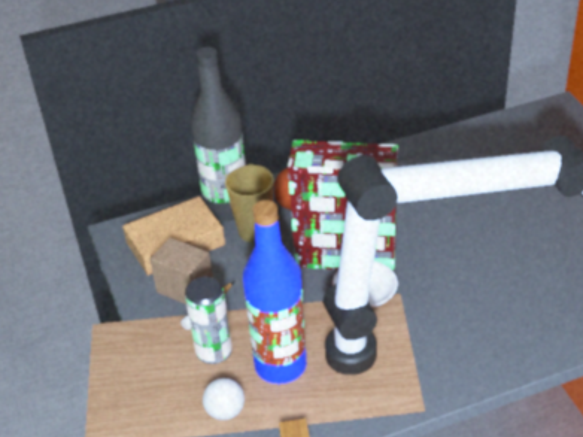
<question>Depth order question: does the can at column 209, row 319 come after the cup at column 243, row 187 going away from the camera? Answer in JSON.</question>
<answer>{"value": false}</answer>
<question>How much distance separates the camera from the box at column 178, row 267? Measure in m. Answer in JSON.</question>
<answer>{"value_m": 1.6}</answer>
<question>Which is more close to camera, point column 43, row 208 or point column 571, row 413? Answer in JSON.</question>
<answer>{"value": "point column 571, row 413"}</answer>
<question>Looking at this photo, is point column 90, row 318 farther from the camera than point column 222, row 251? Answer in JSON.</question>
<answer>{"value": true}</answer>
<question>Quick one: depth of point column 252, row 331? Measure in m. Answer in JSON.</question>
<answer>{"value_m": 1.5}</answer>
